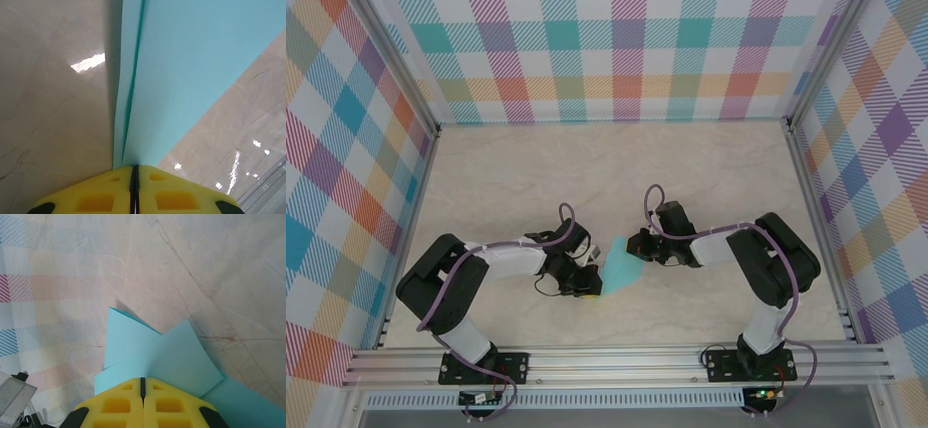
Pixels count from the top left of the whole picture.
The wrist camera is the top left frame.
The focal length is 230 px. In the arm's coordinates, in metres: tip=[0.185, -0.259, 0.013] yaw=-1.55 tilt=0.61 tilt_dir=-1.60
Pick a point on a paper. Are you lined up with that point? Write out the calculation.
Paper: pixel (212, 53)
Where the gripper would land, going straight down: (131, 175)
Offset right in the picture ≈ 0.037 m
Offset up in the picture ≈ 0.044 m
Picture right, in the arm's axes = (cos(yaw), sin(yaw)) = (cos(-1.55), sin(-1.55)) = (0.021, -1.000)
Picture up, in the arm's axes = (-sin(yaw), cos(yaw)) = (1.000, 0.021)
Move = offset right × picture right + offset up × picture up = 0.037 × (0.021, -1.000) + 0.044 × (1.000, 0.021) = (0.045, -0.036) m
Target = tip + move = (0.185, -0.259) + (0.045, -0.036) = (0.230, -0.295) m
Length of the move = √(0.045² + (-0.036)²) = 0.058 m
Lined up (within 0.02 m)? 0.058 ≥ 0.02, so no
